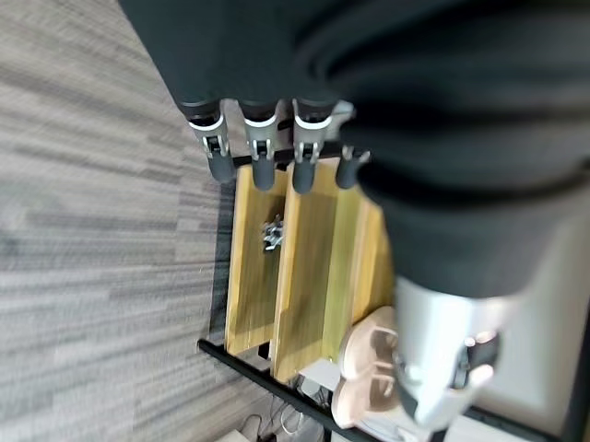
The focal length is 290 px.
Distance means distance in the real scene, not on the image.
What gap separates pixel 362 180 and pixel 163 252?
2.307 feet

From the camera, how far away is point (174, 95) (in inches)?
3.45

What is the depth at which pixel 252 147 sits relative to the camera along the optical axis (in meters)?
0.153

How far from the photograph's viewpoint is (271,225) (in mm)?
792

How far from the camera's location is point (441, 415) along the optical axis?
80 millimetres

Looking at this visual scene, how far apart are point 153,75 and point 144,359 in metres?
0.639

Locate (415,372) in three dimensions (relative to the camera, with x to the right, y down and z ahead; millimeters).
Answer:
(30, 35, 74)

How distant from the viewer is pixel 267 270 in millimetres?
803

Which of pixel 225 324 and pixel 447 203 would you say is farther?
pixel 225 324

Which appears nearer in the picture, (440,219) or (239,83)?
(440,219)

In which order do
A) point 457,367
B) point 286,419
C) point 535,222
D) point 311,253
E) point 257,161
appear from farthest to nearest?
1. point 286,419
2. point 311,253
3. point 257,161
4. point 457,367
5. point 535,222

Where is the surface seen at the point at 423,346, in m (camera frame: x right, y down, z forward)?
(0.030, 0.026, 0.069)

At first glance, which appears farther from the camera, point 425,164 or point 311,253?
point 311,253

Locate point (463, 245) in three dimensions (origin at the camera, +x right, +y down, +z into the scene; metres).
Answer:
(0.030, 0.001, 0.053)

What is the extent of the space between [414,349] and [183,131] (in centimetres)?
73.4

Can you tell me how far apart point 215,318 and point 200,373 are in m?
0.152

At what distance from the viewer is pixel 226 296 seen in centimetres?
82.2

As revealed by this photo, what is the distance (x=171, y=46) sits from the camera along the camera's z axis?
2.59 inches

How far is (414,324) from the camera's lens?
6.9cm

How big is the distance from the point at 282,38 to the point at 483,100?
0.040m

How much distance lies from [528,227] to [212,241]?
777mm

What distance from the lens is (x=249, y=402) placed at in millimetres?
914

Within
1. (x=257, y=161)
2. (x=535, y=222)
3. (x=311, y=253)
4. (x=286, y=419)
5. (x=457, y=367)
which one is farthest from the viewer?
(x=286, y=419)
